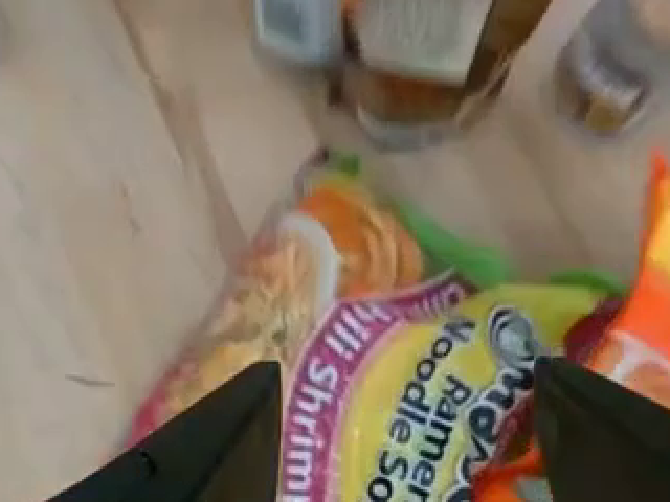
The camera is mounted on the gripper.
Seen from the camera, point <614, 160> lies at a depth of 0.256 m.
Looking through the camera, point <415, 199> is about 0.245 m away.
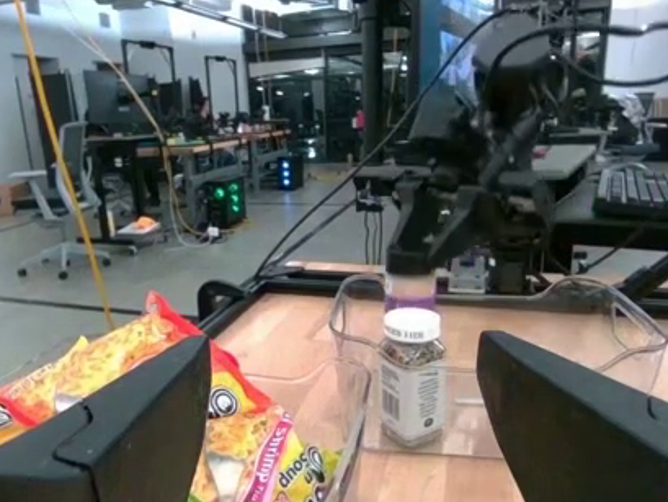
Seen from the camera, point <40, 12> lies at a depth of 5.102 m.
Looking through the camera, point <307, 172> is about 5.643 m away.
